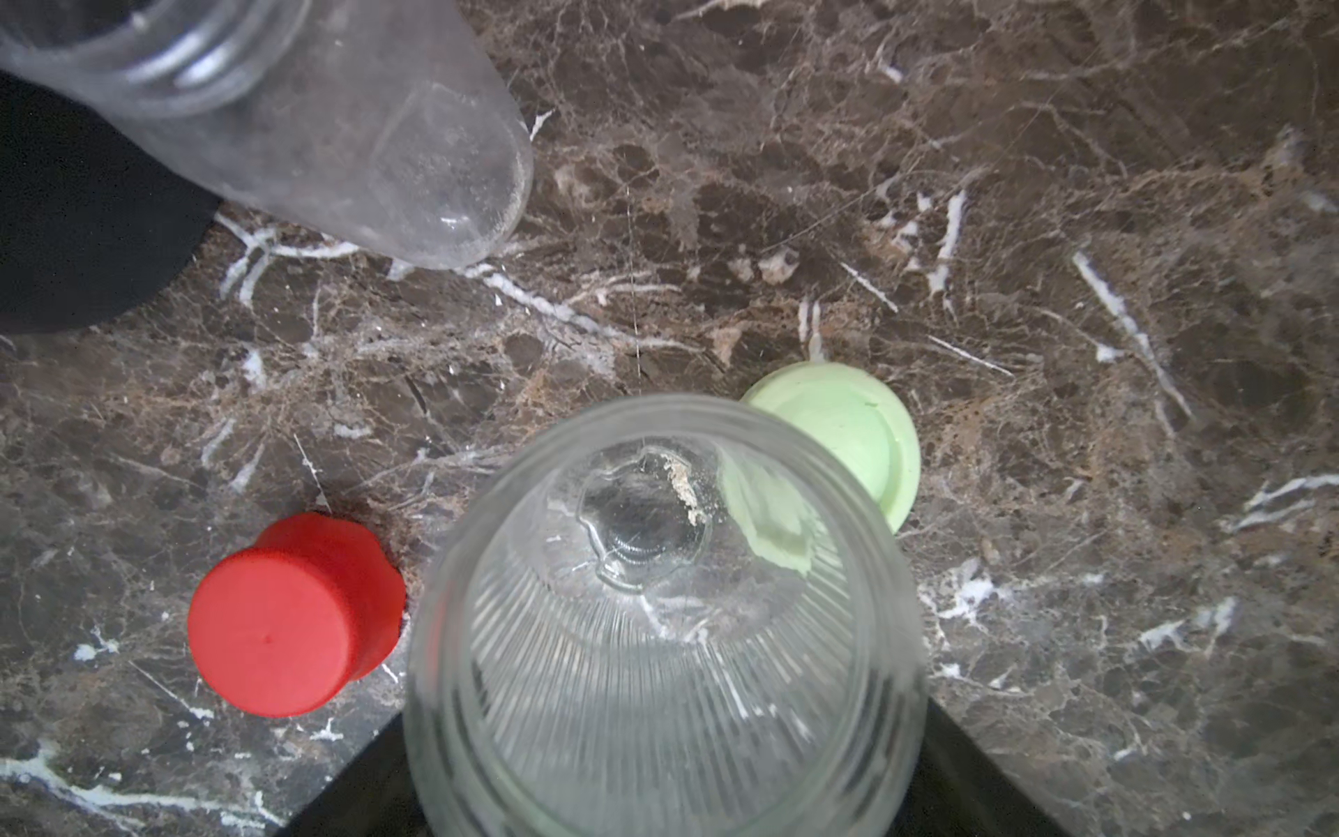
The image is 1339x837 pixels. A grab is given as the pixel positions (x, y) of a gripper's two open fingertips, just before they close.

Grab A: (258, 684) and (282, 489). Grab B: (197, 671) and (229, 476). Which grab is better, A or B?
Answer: A

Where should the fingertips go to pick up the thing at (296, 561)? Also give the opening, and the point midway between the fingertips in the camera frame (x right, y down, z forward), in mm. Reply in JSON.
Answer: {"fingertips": [[255, 508], [384, 688]], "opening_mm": 90, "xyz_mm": [-149, 74, 201]}

